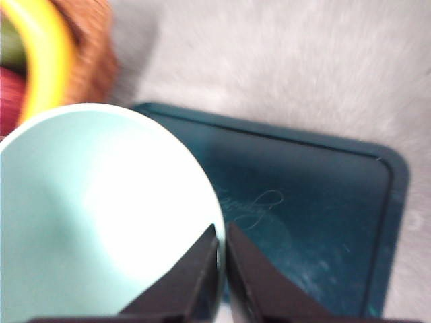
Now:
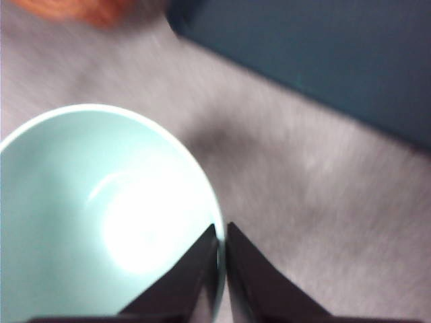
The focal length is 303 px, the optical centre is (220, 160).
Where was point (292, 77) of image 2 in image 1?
hidden
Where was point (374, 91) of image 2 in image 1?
hidden
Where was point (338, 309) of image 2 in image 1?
out of view
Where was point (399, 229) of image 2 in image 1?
out of view
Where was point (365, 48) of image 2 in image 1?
hidden
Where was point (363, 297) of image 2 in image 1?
out of view
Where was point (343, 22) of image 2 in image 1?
hidden
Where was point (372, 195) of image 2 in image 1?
out of view
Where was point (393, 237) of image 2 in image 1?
out of view
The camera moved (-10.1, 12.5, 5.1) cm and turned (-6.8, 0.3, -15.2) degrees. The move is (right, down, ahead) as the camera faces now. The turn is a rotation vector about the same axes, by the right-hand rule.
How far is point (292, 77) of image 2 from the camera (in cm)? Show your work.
Match in image 1: hidden, so can't triangulate
Depth ≈ 22.0 cm
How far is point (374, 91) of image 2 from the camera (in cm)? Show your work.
Match in image 1: hidden, so can't triangulate
Depth ≈ 20.7 cm
